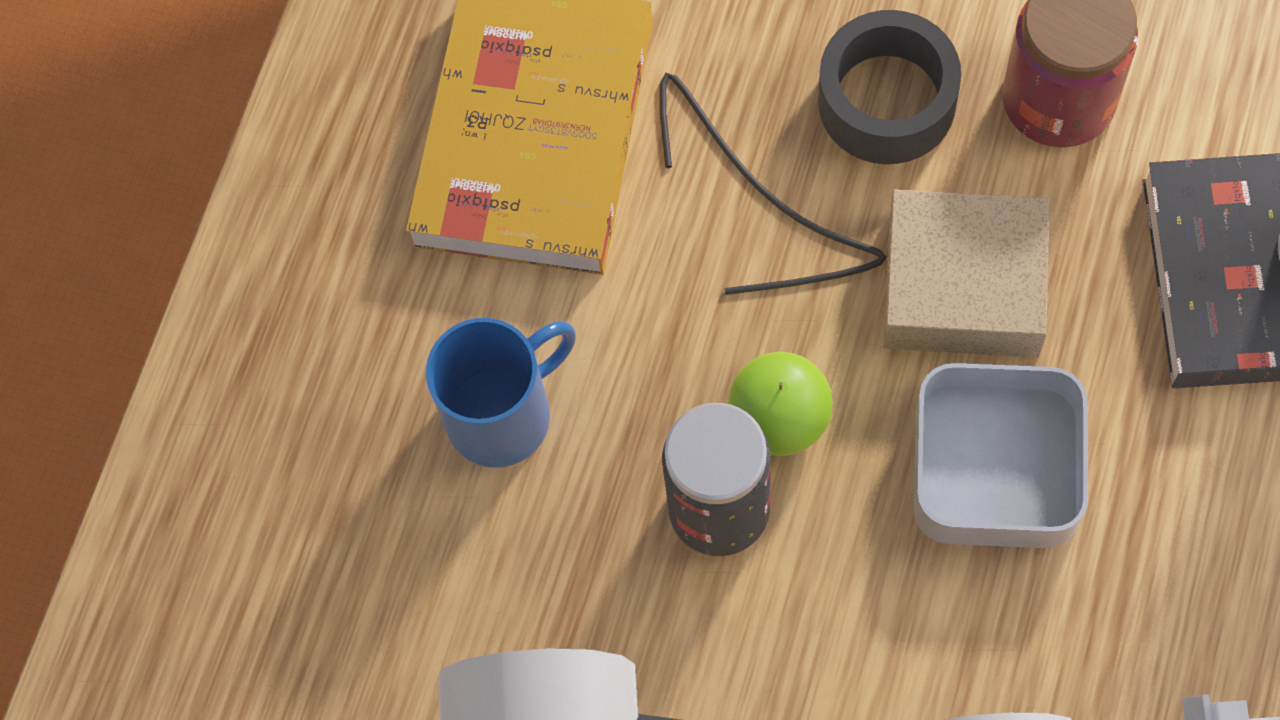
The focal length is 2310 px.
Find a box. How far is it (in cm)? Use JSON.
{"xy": [967, 273], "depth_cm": 162.2}
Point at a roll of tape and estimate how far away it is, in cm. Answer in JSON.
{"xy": [894, 42], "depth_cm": 171.4}
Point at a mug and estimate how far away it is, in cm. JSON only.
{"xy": [491, 385], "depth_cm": 165.8}
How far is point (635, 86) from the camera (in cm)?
170.9
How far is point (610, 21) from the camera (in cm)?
172.1
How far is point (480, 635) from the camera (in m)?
1.601
